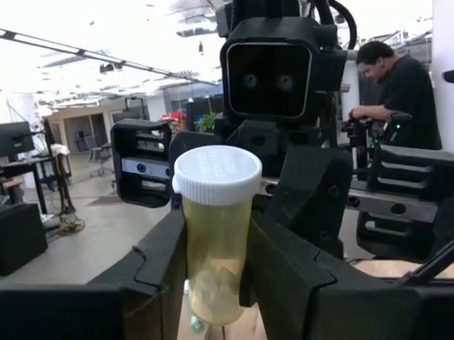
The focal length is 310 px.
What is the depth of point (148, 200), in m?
0.20
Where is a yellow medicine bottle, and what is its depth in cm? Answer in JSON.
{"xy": [218, 247], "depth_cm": 9.3}
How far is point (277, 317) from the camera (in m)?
0.08
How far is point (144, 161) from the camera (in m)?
0.19
